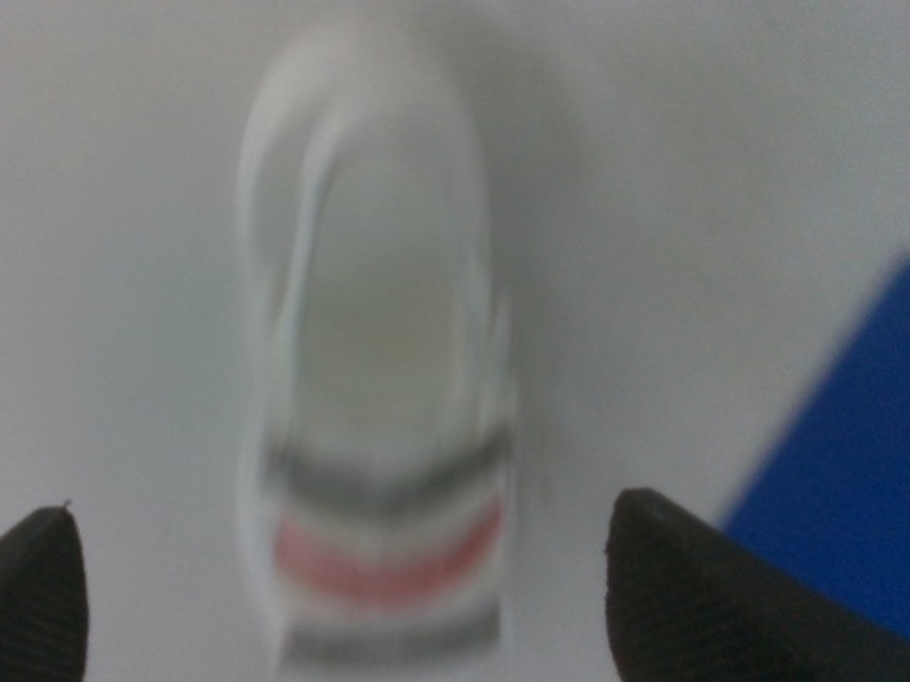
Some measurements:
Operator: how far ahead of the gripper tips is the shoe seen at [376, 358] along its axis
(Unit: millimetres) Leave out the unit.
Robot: 62
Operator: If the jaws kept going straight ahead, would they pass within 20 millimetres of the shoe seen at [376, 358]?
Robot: Yep.
